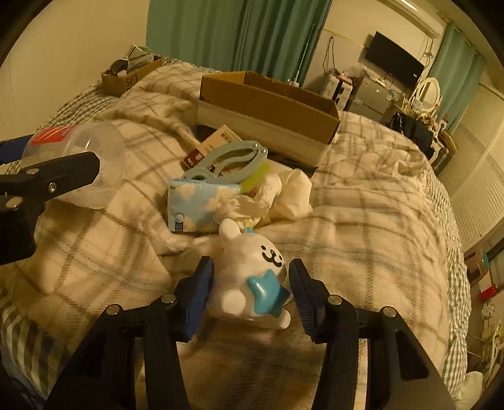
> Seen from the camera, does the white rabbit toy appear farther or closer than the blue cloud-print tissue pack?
closer
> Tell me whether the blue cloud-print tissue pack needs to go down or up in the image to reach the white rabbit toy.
down
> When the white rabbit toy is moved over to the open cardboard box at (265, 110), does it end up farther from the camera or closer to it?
farther
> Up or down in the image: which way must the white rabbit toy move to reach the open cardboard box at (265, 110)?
up
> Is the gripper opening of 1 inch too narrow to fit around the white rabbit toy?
yes
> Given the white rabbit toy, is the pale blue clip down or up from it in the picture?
up
